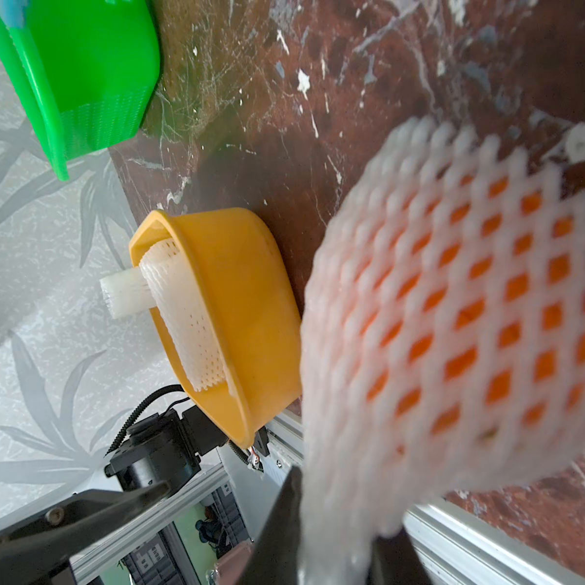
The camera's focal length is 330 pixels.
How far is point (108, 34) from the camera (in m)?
0.239
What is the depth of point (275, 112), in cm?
18.6
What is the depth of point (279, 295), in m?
0.219
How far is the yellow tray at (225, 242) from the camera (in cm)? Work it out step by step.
Real span ~ 13.1 cm
Edge pixels: (190, 214), (265, 422)
Apparent span = sqrt((265 - 190)**2 + (422 - 214)**2) = 221 px
Depth = focal length * real span / apparent span = 330 * 13.1 / 221 = 19.6 cm
